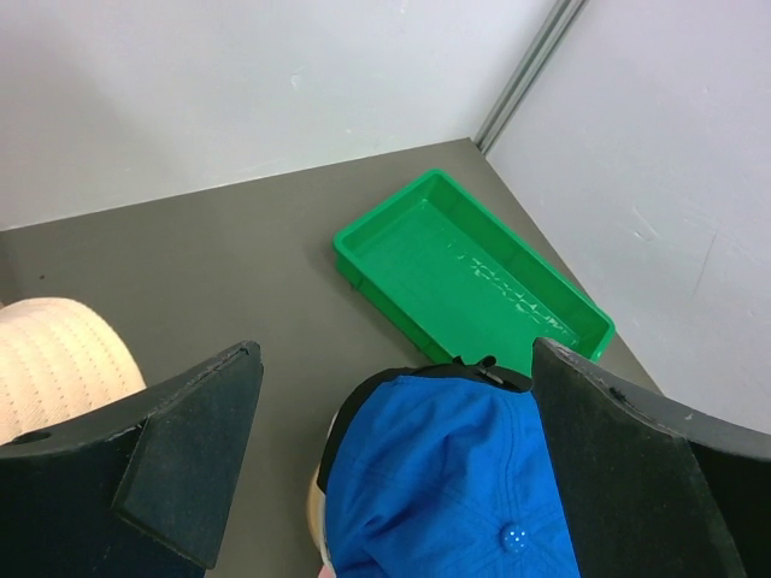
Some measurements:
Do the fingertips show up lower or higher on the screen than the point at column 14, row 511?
higher
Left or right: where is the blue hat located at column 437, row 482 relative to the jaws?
right
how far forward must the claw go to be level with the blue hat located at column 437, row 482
0.012 m
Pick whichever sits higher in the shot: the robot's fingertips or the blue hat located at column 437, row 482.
the robot's fingertips
